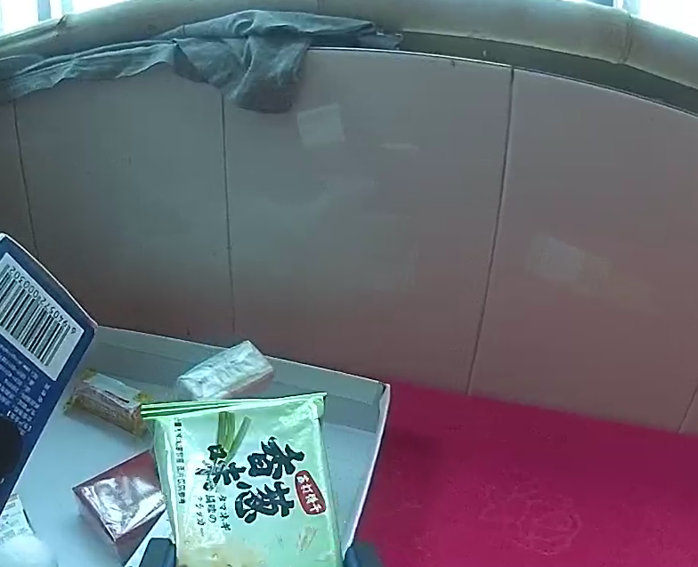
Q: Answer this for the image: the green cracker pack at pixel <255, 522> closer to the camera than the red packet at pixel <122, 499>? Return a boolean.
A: True
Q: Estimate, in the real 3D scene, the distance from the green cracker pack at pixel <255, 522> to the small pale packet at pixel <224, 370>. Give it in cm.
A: I'd say 15.6 cm.
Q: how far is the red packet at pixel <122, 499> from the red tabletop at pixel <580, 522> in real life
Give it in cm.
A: Estimated: 28.3 cm.
